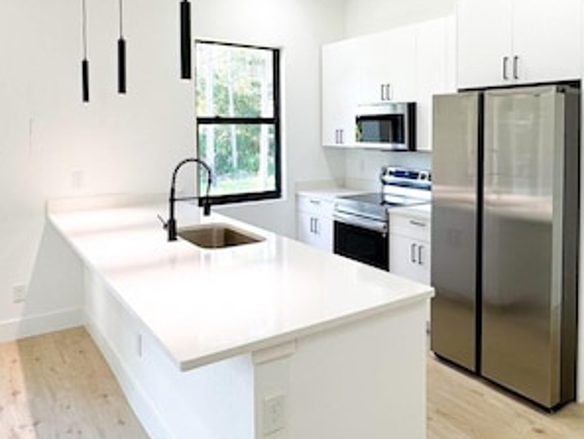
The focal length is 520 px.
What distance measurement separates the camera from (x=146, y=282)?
88.1 inches

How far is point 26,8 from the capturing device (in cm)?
388

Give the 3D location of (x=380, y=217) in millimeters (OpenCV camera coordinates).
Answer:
(717, -35, 4022)

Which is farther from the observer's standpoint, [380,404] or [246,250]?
[246,250]

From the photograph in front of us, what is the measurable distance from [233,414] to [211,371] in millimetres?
200

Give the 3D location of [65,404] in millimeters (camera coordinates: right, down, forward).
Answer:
(-1198, 977, 3286)

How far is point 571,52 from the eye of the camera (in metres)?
2.50

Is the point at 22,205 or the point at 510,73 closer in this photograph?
the point at 510,73

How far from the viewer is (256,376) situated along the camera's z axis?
172 centimetres

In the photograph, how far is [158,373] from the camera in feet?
9.05

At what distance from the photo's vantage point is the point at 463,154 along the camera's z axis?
10.0ft

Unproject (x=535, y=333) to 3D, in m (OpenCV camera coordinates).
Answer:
(1.34, 0.61, 2.75)

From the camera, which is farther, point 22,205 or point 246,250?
point 22,205

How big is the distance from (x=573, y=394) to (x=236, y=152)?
11.0ft

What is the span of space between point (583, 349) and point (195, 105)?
11.4 ft

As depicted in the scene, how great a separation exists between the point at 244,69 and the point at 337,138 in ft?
3.57

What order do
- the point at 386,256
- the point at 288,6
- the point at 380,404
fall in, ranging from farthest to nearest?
1. the point at 288,6
2. the point at 386,256
3. the point at 380,404

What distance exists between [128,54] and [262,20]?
4.15 ft

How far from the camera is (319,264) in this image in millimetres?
2430

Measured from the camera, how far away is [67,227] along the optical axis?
11.5ft

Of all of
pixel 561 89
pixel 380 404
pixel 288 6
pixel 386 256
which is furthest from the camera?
pixel 288 6

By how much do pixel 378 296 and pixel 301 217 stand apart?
3.18 metres

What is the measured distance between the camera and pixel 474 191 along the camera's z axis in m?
3.01
